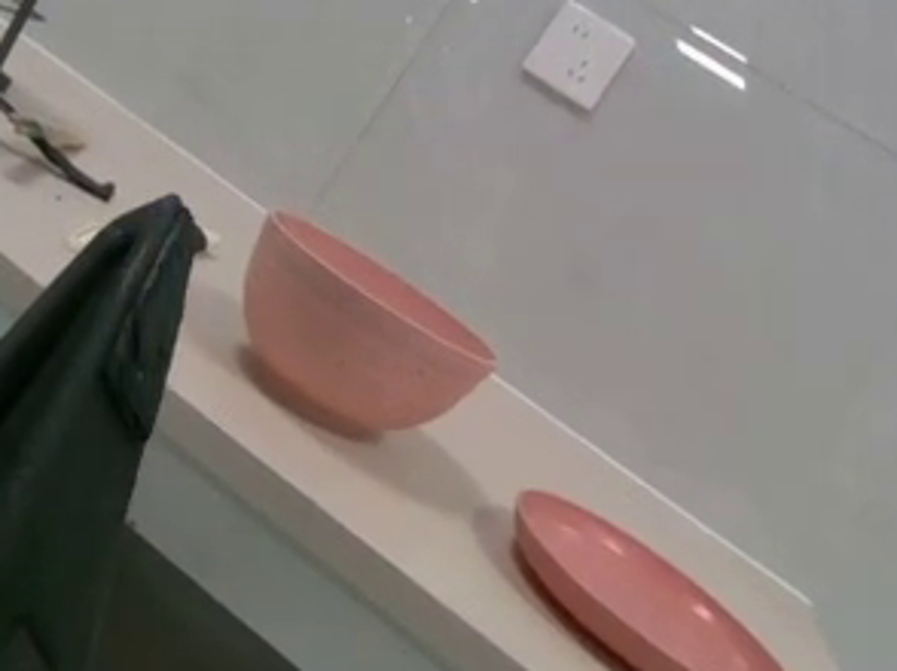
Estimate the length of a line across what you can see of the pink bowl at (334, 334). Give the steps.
Real size ≈ 12.2 cm
Edge pixels: (244, 279), (450, 405)
Apparent size = √((450 − 244)² + (405 − 279)²) = 241 px
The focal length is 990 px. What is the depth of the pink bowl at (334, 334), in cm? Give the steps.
Depth = focal length × real size / apparent size = 990 × 12.2 / 241 = 50.1 cm
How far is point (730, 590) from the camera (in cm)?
79.9
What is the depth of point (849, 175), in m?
0.93
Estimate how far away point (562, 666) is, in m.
0.39
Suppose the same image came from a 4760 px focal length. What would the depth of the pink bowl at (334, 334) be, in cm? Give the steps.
Depth = focal length × real size / apparent size = 4760 × 12.2 / 241 = 241.0 cm
